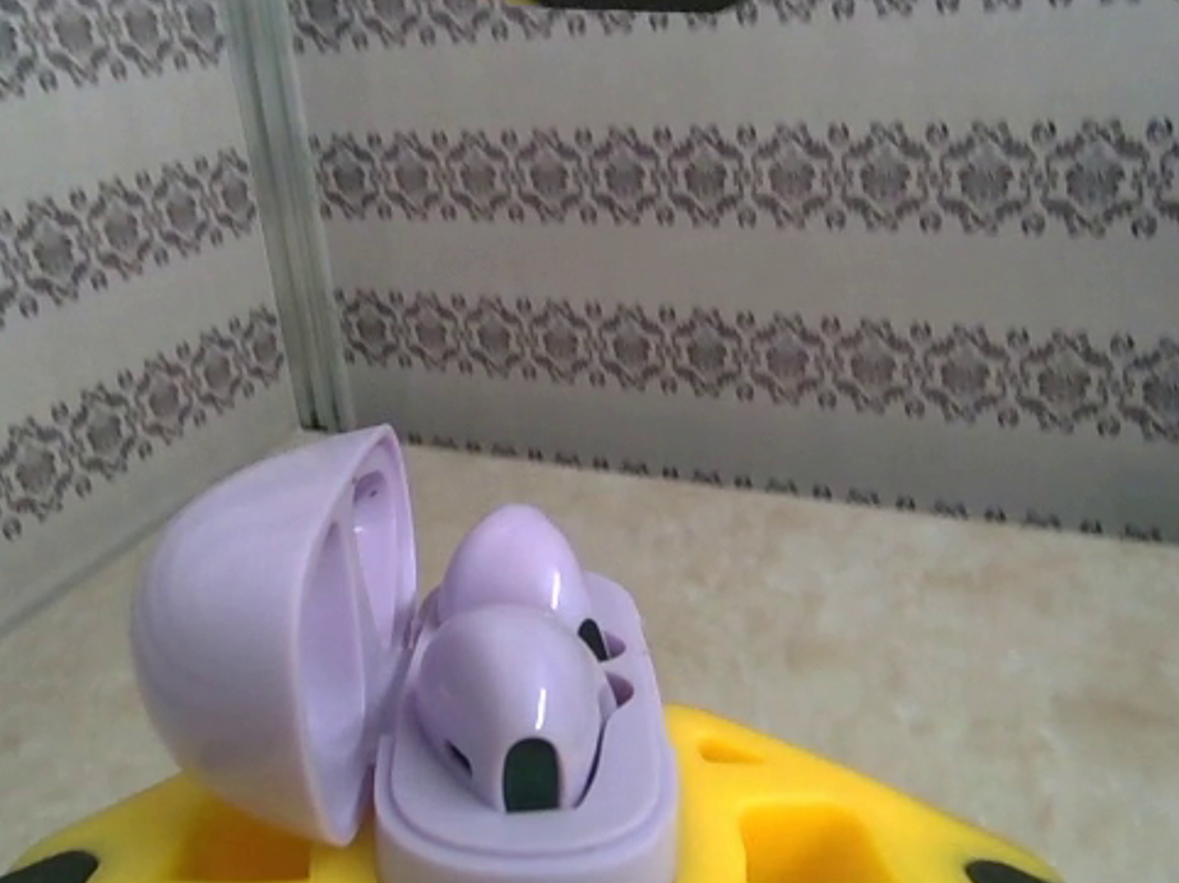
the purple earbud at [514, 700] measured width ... 0.013 metres
